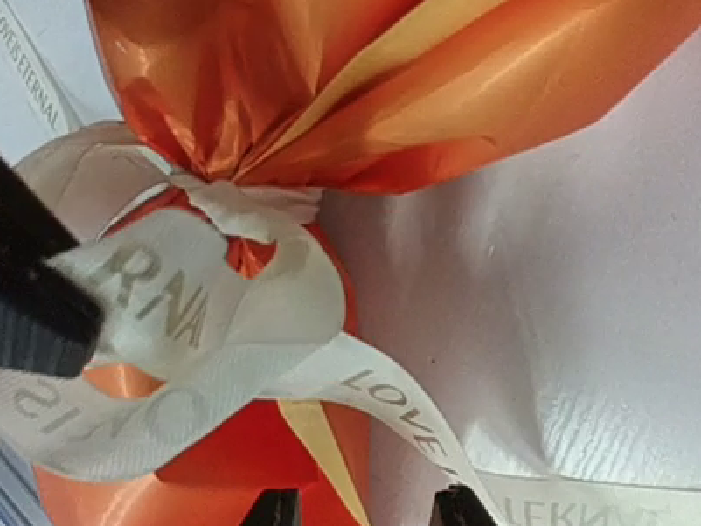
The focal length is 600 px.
distance from camera to the white translucent ribbon located at x=614, y=512: 15.3 cm
farther from camera (the spot at pixel x=647, y=383 vs the spot at pixel x=149, y=250): The spot at pixel x=647, y=383
the spot at pixel x=16, y=140 z distance from camera: 29.1 cm
the spot at pixel x=474, y=519 z distance from camera: 8.2 cm
farther from viewpoint the spot at pixel x=437, y=364 vs the spot at pixel x=488, y=48: The spot at pixel x=437, y=364
